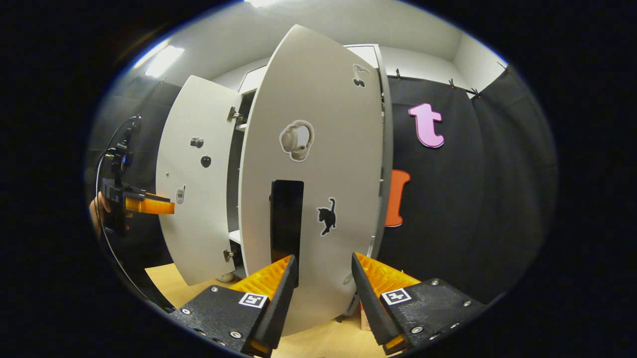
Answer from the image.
What is the depth value of the spot at (378, 144)?
About 262 millimetres.

Tell me how far into the scene the spot at (219, 213) sits, measured from the camera.
About 477 millimetres.

Relative to the camera, is the spot at (389, 184) nearer than the spot at (455, 201)? (Y/N)
Y.

How much farther off is the spot at (234, 117) than the spot at (352, 242)?
About 230 millimetres.

